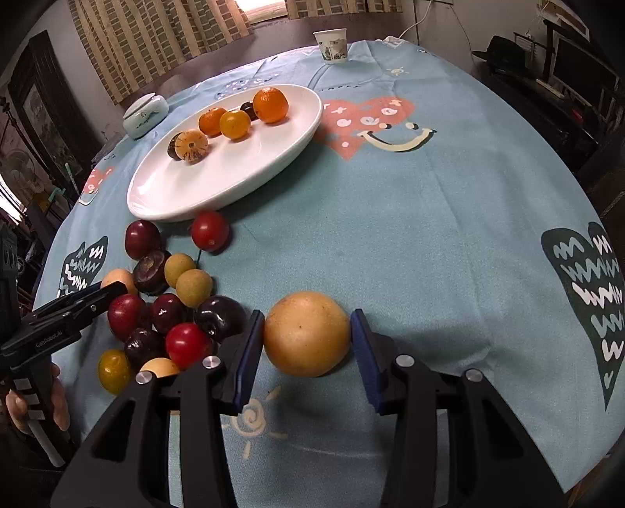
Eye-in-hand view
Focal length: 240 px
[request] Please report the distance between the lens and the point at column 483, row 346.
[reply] 10.1 centimetres.
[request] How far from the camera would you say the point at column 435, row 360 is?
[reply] 10.7 centimetres.
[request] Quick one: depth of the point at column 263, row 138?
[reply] 25.1 centimetres.
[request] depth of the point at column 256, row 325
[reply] 10.8 centimetres.
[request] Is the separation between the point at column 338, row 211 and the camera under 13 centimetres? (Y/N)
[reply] N.
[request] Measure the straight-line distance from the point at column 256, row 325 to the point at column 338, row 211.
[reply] 10.7 centimetres.
